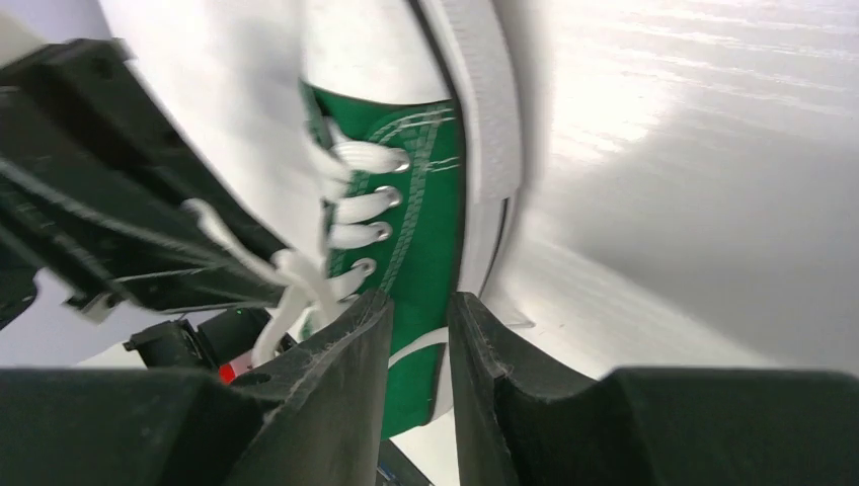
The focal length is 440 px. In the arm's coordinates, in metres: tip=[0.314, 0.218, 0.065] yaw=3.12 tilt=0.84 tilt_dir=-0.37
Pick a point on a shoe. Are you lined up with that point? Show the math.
Shoe: pixel (415, 146)
Spot straight below the gripper: (503, 242)
Offset right in the image ~ -0.024 m
Offset up in the image ~ 0.040 m
Image right, in the arm's axes = (cos(yaw), sin(yaw)) = (cos(3.12), sin(3.12)) = (-1.000, 0.022)
Image up, in the arm's axes = (-sin(yaw), cos(yaw)) = (-0.022, -1.000)
Move = offset right * image right + offset up * image up = -0.024 * (-1.000, 0.022) + 0.040 * (-0.022, -1.000) = (0.023, -0.041) m
Goal = tip + move = (0.314, 0.218) + (0.023, -0.041) = (0.337, 0.177) m
Distance to move = sqrt(0.023**2 + (-0.041)**2) = 0.047 m
Lined up (within 0.02 m)? 0.047 >= 0.02, so no
